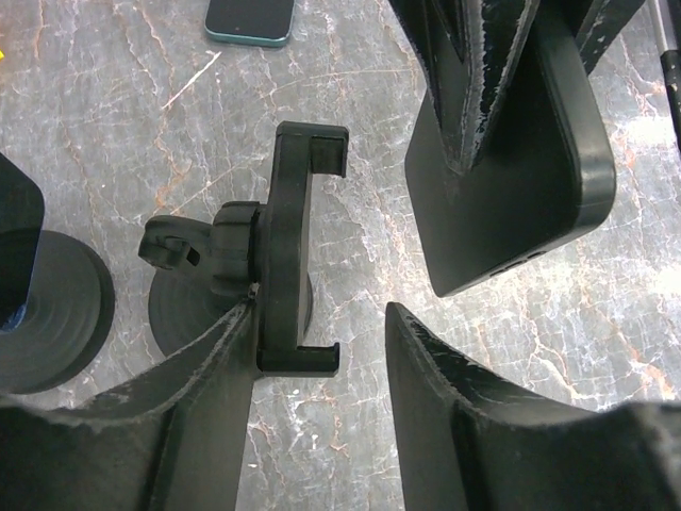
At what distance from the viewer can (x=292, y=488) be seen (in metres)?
0.293

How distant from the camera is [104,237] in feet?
1.084

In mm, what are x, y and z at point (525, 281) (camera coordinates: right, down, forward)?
(133, 19, 335)

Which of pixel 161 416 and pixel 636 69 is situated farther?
pixel 636 69

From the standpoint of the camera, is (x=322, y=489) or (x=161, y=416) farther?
(x=322, y=489)

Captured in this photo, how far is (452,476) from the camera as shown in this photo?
0.233 ft

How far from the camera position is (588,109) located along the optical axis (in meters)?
0.084

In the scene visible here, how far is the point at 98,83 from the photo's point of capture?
363 mm

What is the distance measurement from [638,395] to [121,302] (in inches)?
14.33

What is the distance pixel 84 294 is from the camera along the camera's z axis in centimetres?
30.4

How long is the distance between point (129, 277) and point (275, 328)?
238mm

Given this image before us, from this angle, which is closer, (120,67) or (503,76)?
(503,76)

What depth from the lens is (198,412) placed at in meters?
0.078

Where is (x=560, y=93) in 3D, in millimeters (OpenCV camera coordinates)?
(40, -30, 85)

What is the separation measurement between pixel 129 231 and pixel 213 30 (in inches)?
6.95

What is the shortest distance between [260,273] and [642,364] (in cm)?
31.0

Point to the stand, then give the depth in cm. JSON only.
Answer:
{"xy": [285, 234], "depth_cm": 12.9}

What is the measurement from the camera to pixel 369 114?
36.5 centimetres
